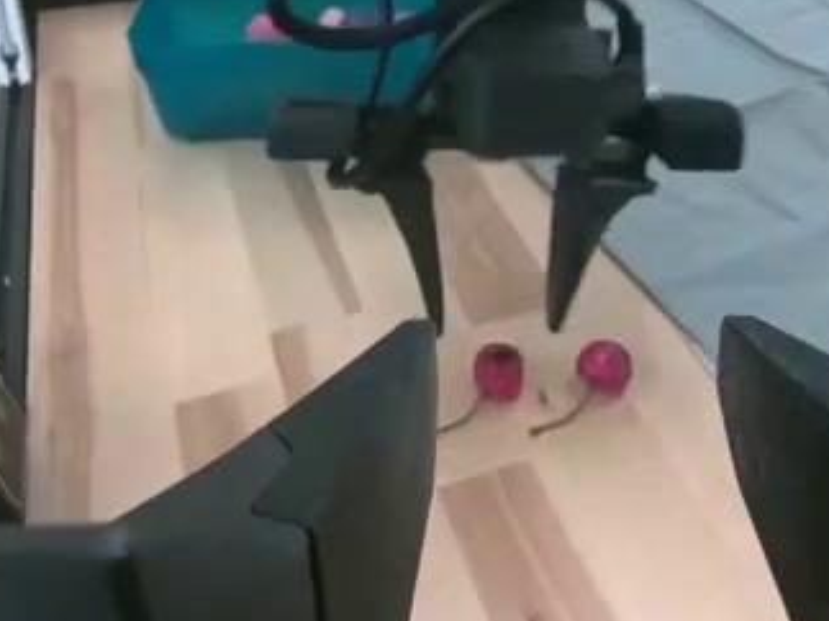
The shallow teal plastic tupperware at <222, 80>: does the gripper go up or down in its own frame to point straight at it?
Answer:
down
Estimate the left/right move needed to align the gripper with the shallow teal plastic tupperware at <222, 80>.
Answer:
0.166 m to the left
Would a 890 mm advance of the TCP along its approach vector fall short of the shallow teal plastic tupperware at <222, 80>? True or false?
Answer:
false
